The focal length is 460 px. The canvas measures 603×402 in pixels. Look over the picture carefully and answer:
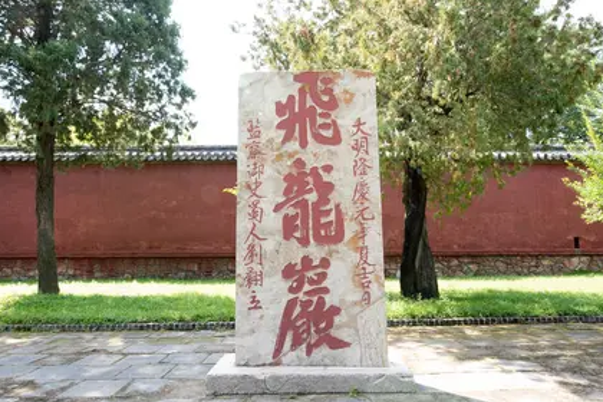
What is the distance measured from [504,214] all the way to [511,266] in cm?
132

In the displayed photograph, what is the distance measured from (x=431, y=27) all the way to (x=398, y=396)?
4693 millimetres

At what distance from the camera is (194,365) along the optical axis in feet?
14.4

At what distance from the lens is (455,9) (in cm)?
570

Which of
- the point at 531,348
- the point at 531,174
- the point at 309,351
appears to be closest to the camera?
the point at 309,351

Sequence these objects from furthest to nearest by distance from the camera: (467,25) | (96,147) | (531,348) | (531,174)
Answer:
(531,174) > (96,147) > (467,25) > (531,348)

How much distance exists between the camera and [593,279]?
9.95 metres

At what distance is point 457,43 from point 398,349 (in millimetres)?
3928

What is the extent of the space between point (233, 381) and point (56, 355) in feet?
8.21

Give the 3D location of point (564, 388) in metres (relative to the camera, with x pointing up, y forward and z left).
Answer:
(-1.41, 3.43, -1.99)

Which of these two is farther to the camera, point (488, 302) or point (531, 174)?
point (531, 174)

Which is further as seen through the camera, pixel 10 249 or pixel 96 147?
pixel 10 249

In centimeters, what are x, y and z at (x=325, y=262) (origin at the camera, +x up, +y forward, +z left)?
(-50, 375, -20)

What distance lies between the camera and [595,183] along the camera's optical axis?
852cm

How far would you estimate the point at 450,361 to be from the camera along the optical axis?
4313 mm

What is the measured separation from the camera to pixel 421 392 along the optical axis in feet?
11.3

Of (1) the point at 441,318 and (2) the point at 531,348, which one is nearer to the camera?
(2) the point at 531,348

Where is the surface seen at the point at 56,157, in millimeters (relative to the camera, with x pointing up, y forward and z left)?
(1020, 10838, 5668)

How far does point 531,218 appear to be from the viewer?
11614mm

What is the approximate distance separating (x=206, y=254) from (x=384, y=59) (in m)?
7.35

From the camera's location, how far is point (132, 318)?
640cm

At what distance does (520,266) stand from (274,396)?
9.99m

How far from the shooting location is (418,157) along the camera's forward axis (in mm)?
6354
